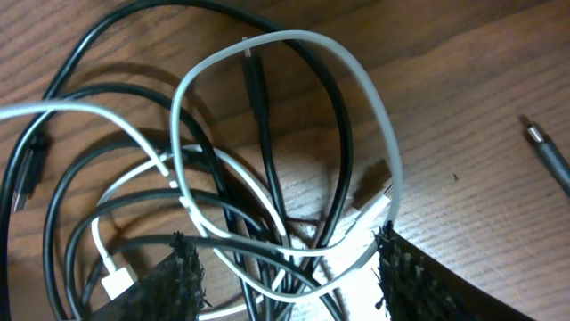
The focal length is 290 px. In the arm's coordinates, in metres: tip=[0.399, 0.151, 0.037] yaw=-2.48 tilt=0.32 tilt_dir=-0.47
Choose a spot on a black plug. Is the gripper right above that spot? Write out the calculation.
Black plug: pixel (36, 152)
Going straight down, the gripper lands at: (295, 219)
Gap right in the picture ≈ -0.130 m
Gap up in the picture ≈ 0.029 m
Picture right, in the arm's axes = (cos(yaw), sin(yaw)) = (cos(-2.48), sin(-2.48)) = (-0.789, -0.614)
Picture up, in the arm's axes = (-sin(yaw), cos(yaw)) = (0.614, -0.789)
Move = gap right * picture right + gap up * picture up = -0.130 * (-0.789, -0.614) + 0.029 * (0.614, -0.789) = (0.120, 0.057) m
Target = tip + move = (0.399, 0.151) + (0.120, 0.057) = (0.519, 0.208) m
Length of the move = sqrt(0.120^2 + 0.057^2) = 0.133 m
Lined up (within 0.02 m)? 0.133 >= 0.02, so no
